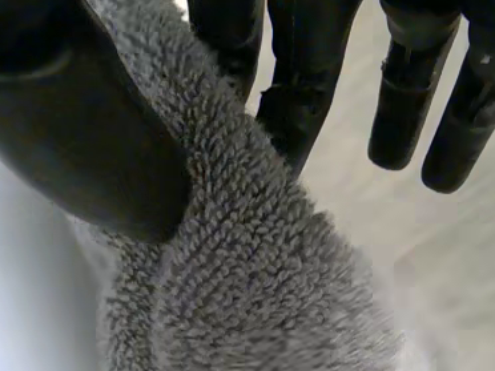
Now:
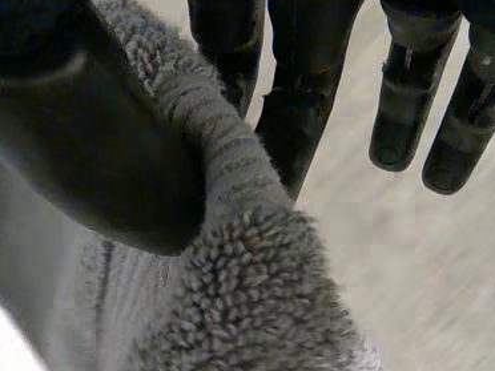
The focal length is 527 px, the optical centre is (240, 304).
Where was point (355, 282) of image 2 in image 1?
out of view
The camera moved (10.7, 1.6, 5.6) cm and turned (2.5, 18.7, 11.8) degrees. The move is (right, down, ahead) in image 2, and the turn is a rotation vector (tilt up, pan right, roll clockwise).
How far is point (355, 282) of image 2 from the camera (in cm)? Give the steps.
Same point in image 1: out of view, so can't triangulate
Depth by eye ~ 60.8 cm
